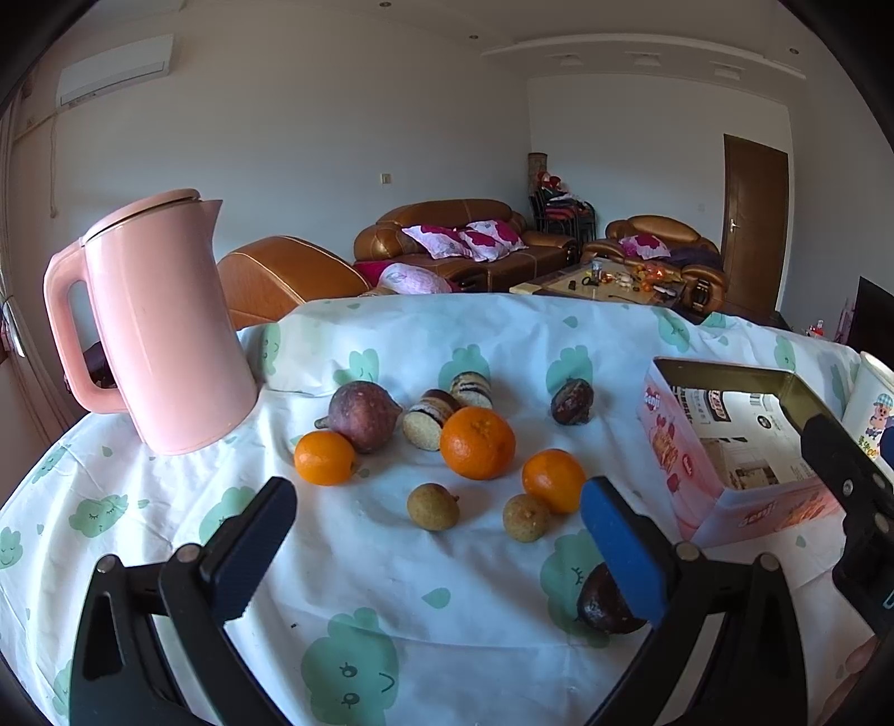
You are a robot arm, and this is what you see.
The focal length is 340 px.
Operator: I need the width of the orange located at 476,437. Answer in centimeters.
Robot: Just about 5 centimeters.
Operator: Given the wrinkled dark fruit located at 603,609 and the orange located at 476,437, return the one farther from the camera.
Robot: The orange.
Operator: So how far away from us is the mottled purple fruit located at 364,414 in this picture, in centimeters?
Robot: The mottled purple fruit located at 364,414 sits about 22 centimeters away.
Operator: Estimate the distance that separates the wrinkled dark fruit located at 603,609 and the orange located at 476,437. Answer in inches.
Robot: The distance is about 5 inches.
